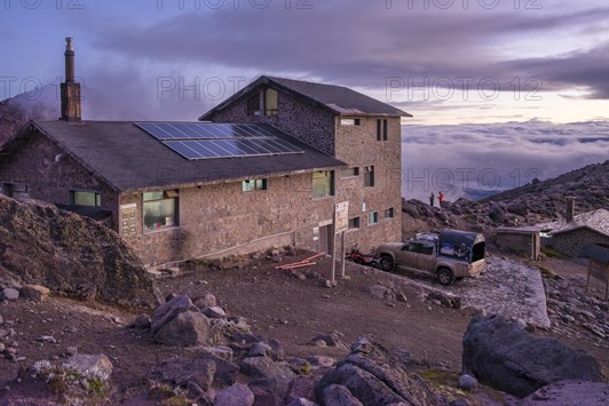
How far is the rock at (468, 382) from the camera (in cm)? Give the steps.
Opposite edges: (457, 382), (477, 382)
Physical span ≈ 31.6 cm
Span in pixels = 477 - 457 = 20 px
Focal length ≈ 530 px
Distance = focal length · physical span / span in pixels = 530 · 31.6 / 20 = 837.4 cm
